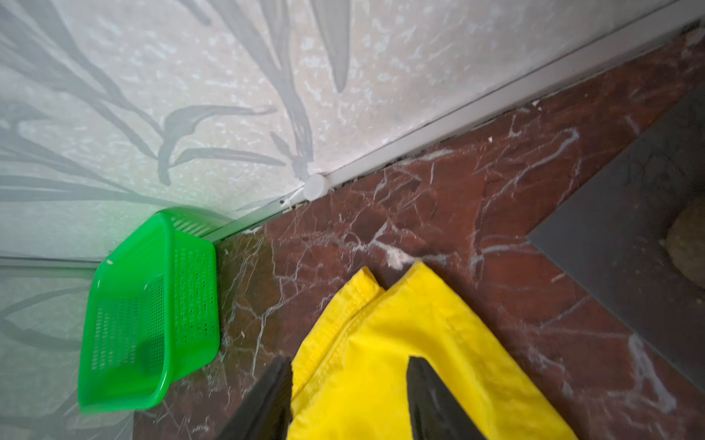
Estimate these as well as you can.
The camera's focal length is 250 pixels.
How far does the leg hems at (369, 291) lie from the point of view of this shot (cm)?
27.7 centimetres
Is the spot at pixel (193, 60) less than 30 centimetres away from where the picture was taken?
Yes
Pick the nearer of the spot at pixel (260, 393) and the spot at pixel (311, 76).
The spot at pixel (260, 393)
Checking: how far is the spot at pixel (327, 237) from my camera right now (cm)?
33.8 centimetres
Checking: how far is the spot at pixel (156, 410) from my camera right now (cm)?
50.2 centimetres
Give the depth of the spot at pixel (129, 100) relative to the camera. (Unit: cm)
22.4 centimetres
